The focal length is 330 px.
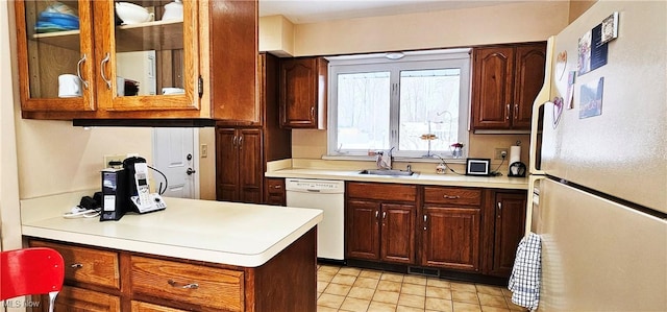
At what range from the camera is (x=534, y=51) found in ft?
9.27

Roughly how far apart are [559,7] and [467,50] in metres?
0.77

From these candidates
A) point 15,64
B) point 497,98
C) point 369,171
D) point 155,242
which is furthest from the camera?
point 369,171

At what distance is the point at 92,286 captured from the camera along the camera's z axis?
1325mm

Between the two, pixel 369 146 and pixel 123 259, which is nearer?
pixel 123 259

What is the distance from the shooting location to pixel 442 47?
3.11 meters

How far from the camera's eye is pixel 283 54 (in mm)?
3443

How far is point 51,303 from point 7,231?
1.44 feet

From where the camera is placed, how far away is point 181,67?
4.01 ft

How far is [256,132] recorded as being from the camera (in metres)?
3.39

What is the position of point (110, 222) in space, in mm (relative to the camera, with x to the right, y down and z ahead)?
(-968, 290, 1442)

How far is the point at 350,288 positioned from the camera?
2.75 metres

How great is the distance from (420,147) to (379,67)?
0.98 meters

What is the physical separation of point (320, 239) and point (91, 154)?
81.0 inches

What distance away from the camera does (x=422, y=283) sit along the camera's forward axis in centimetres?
287

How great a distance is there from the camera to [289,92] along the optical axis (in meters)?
3.54

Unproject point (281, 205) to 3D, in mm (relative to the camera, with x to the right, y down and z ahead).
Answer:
(-514, 488, 3305)

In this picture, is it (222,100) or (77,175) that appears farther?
(77,175)

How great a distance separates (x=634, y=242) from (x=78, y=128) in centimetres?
216

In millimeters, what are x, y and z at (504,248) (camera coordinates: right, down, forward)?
(1419, 768, 2744)

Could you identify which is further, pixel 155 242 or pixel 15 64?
pixel 15 64

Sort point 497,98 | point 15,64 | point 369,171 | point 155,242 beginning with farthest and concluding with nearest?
point 369,171
point 497,98
point 15,64
point 155,242

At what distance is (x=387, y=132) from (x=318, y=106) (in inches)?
31.6
